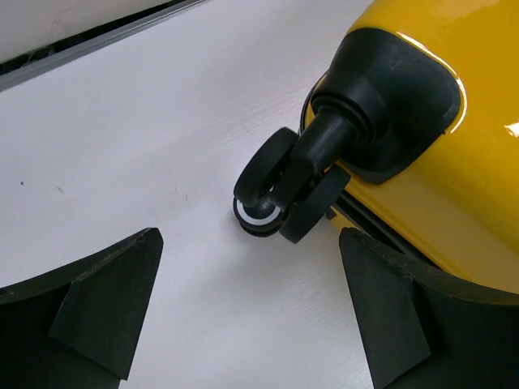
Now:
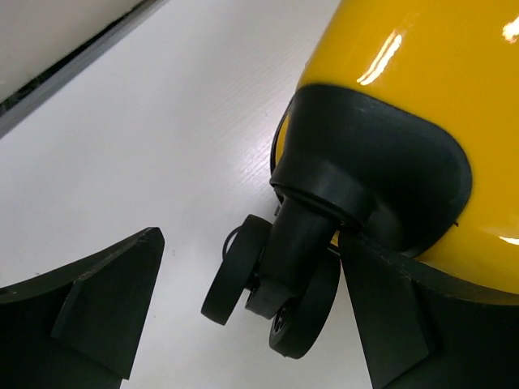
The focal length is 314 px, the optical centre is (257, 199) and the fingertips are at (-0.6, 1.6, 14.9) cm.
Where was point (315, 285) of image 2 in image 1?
[322, 187]
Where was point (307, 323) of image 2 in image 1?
[311, 212]
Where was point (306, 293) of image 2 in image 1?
[315, 189]
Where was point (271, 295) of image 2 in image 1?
[290, 180]
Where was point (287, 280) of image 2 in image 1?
[311, 162]
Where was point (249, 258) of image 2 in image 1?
[278, 152]
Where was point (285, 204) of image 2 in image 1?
[318, 114]
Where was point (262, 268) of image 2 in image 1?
[291, 154]
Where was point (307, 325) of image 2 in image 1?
[311, 214]
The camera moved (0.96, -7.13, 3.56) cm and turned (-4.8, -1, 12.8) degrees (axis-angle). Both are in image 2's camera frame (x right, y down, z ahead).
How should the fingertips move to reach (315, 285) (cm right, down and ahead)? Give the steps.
Match in image 1: (322, 187)
Lens distortion: small
With the camera's turn undone = (322, 187) rotated by (4.8, 1, -12.8) degrees = (321, 146)
Parallax in y = 146 − 285 = -139 px
Pixels from centre = 146 − 199 = -53 px
Depth = (focal length × move down − pixels from centre × move ahead) / parallax = (314 × (-7.13) − (-53) × 3.56) / (-139) = (-2238.82 − (-188.68)) / (-139) = -2050.14 / (-139) = 14.7 cm
Right of the camera = (x − centre x) × depth / focal length = (315 − 257) × 14.7 / 314 = 2.7 cm
Down from the camera = (y − centre y) × depth / focal length = (285 − 199) × 14.7 / 314 = 4.0 cm
From the fingertips = (right, down, depth) − fingertips = (2.7, 4.0, 14.7) − (-0.6, 1.6, 14.9) = (3.3, 2.4, -0.2) cm
Between the fingers? maybe
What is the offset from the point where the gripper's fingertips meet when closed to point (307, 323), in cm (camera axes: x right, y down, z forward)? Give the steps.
Match in image 1: (311, 212)
Lens distortion: small
With the camera's turn undone = (311, 212) rotated by (4.8, 1, -12.8) degrees = (315, 173)
Parallax in y = 173 − 323 = -150 px
Pixels from centre = 173 − 199 = -26 px
Depth = (focal length × move down − pixels from centre × move ahead) / parallax = (314 × (-7.13) − (-26) × 3.56) / (-150) = (-2238.82 − (-92.56)) / (-150) = -2146.26 / (-150) = 14.3 cm
Right of the camera = (x − centre x) × depth / focal length = (307 − 257) × 14.3 / 314 = 2.3 cm
Down from the camera = (y − centre y) × depth / focal length = (323 − 199) × 14.3 / 314 = 5.6 cm
From the fingertips = (right, down, depth) − fingertips = (2.3, 5.6, 14.3) − (-0.6, 1.6, 14.9) = (2.9, 4.0, -0.6) cm
Between the fingers? no
